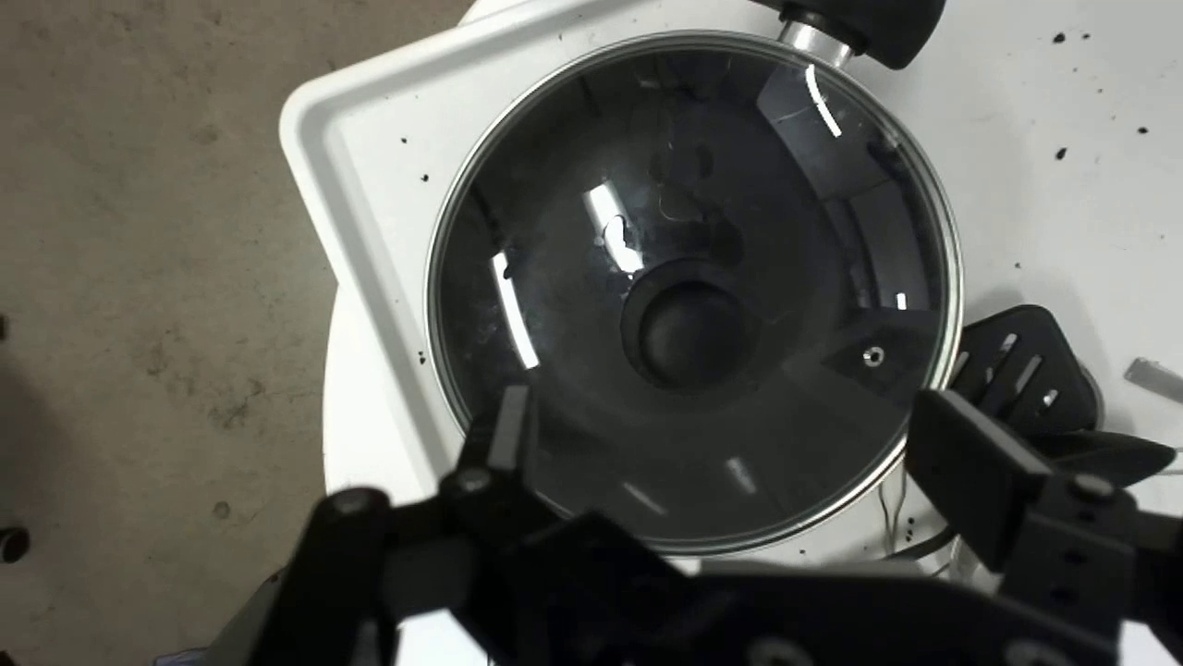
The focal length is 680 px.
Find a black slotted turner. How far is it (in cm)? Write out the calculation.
Location: (1017, 370)
Edge pixels: (983, 320), (1050, 433)
Apparent size = √((1050 - 983)² + (433 - 320)²) = 131 px
True size ≈ 7.8 cm
Depth = focal length × true size / apparent size = 680 × 7.8 / 131 = 40.5 cm
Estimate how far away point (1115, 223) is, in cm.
41.0
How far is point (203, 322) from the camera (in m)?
1.366
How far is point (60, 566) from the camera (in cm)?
151.5
